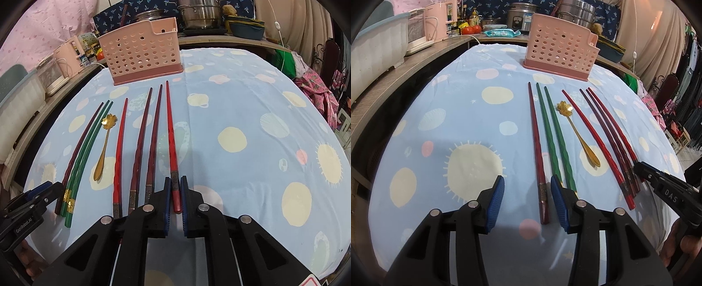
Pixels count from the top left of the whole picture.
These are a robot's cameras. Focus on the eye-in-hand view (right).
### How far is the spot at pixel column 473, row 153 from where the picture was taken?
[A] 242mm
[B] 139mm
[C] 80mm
[B]

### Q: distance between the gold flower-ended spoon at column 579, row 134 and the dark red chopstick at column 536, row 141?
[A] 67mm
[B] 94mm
[A]

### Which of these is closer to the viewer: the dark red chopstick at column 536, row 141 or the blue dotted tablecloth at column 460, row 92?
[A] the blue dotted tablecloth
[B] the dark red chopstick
[B]

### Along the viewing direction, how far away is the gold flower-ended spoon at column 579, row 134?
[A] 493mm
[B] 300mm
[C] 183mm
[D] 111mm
[C]

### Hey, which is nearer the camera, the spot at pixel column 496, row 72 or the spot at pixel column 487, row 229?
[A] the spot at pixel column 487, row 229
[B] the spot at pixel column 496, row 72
[A]

